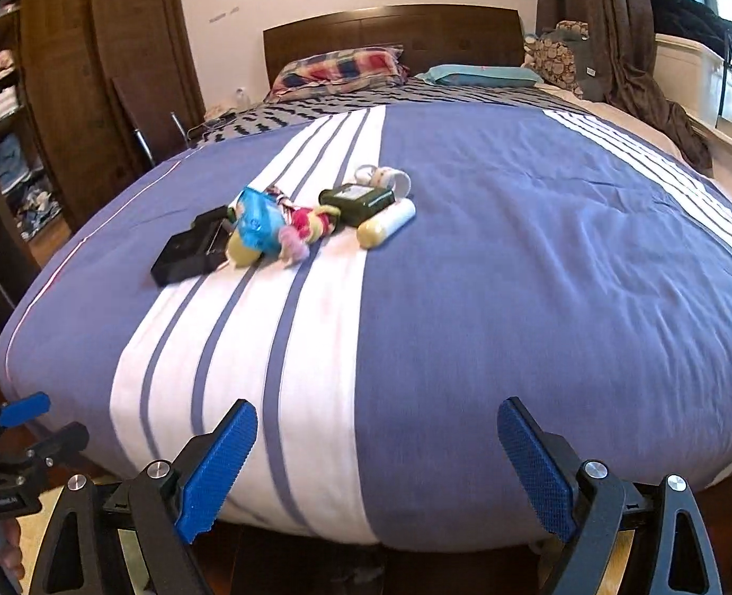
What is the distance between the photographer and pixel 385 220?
0.251 meters

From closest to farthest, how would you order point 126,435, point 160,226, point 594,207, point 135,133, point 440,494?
point 440,494 < point 126,435 < point 594,207 < point 160,226 < point 135,133

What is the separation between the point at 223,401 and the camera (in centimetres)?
17.3

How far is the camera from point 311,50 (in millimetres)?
1456

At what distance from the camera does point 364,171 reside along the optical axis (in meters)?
0.357

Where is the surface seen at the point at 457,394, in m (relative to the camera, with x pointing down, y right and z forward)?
(0.048, 0.046, 0.154)

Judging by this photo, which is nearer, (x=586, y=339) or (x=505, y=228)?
(x=586, y=339)

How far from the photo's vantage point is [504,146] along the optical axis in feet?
1.450

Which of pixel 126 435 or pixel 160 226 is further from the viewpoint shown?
pixel 160 226

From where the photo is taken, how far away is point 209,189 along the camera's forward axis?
0.482m

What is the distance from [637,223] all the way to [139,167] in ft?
6.275

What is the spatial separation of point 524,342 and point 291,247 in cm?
17.2

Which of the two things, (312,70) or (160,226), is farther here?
(312,70)

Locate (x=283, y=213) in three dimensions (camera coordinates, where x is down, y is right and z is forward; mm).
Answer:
(-84, -82, 311)

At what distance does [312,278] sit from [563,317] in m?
0.169

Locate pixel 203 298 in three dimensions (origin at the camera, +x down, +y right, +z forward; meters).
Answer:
(-0.001, -0.134, 0.245)

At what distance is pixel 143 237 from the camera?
39.5 centimetres

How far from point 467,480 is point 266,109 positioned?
1.589 m

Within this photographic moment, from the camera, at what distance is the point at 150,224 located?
42.8 centimetres

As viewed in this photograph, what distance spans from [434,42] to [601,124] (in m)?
1.195

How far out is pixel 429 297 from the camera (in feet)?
0.648

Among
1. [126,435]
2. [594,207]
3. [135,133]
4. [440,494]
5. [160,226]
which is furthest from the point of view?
[135,133]

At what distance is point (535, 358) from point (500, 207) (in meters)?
0.161
